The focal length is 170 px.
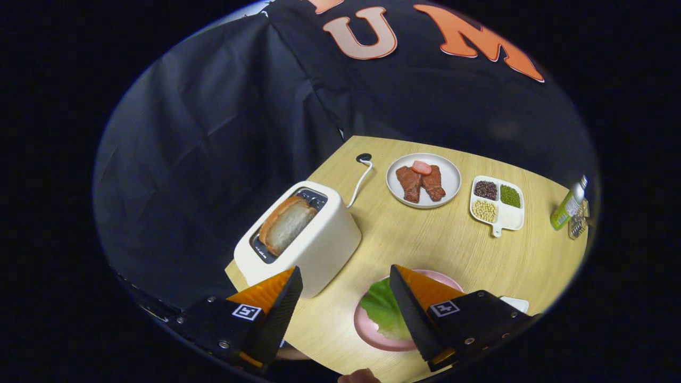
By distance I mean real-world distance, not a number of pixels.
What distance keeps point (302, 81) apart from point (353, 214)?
0.847 meters

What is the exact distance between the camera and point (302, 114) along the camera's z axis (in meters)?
0.821

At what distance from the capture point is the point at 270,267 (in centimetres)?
21.4

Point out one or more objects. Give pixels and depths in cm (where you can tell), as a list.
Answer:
- wooden table (425, 239): 34.0 cm
- pink plate (373, 332)
- cream toaster (313, 234): 24.0 cm
- green leaf (383, 308): 24.0 cm
- grey plate (450, 183): 40.7 cm
- green bottle (569, 206)

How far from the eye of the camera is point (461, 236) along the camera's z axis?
31.1 centimetres

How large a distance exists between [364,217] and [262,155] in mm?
672

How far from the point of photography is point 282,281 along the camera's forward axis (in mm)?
111

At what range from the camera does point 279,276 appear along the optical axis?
11.6cm

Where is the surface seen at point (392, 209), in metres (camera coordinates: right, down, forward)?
(0.116, 0.031, 0.422)

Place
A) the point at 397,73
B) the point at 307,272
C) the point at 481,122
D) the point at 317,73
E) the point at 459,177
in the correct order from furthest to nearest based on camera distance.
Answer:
1. the point at 317,73
2. the point at 397,73
3. the point at 481,122
4. the point at 459,177
5. the point at 307,272

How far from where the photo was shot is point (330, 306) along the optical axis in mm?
295

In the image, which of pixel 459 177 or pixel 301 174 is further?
pixel 301 174

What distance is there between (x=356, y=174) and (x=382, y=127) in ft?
1.608

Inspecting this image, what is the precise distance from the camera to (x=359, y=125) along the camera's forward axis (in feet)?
3.180

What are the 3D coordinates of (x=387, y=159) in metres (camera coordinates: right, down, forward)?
(0.142, -0.152, 0.564)

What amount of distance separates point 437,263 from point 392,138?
2.515 feet

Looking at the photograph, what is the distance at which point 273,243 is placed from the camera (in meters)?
0.223

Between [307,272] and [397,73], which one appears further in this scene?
[397,73]
